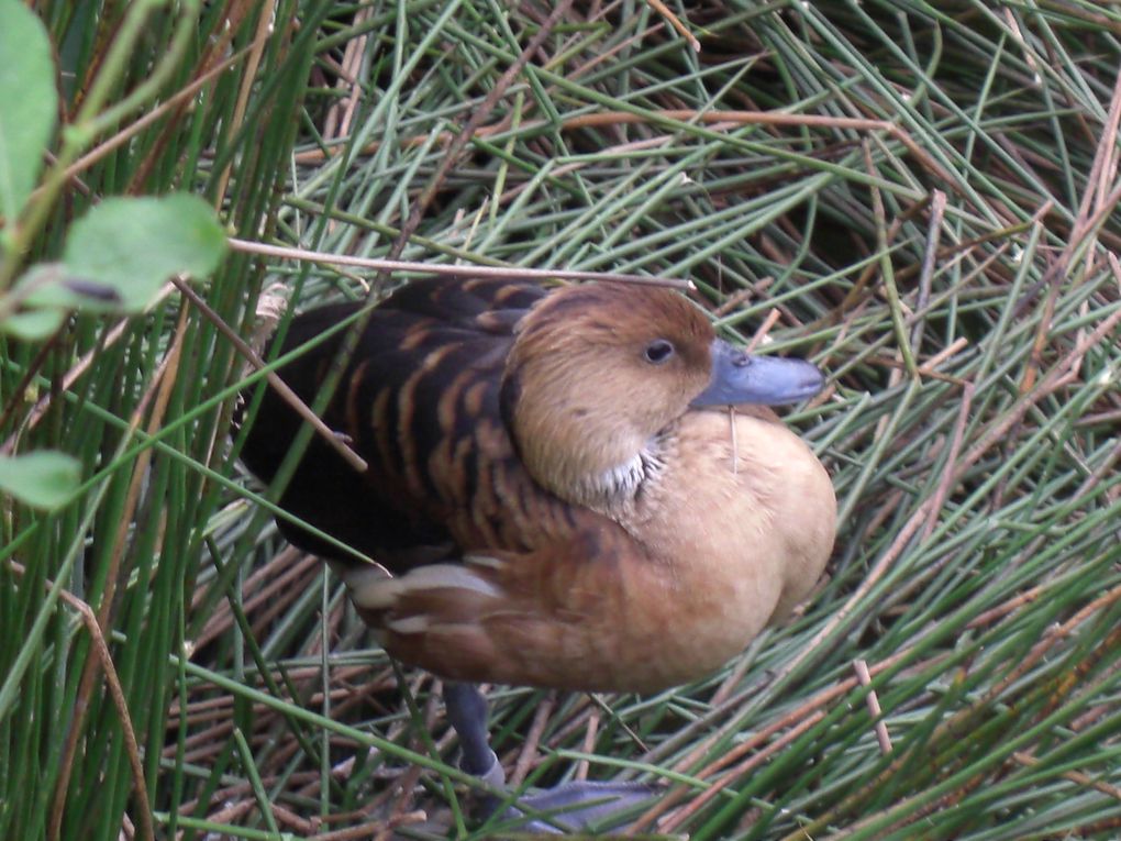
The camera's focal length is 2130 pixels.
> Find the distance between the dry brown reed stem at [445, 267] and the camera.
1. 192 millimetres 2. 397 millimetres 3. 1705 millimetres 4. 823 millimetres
4. 823 millimetres
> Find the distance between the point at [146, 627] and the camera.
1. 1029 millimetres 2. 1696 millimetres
1. 1029 millimetres
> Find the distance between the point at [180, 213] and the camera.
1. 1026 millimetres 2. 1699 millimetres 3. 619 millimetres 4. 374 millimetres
3. 619 millimetres
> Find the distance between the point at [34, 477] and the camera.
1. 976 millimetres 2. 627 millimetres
2. 627 millimetres
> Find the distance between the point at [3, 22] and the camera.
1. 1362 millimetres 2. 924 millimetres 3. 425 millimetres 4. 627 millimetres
4. 627 millimetres
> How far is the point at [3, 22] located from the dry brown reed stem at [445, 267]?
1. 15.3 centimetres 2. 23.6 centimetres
2. 23.6 centimetres
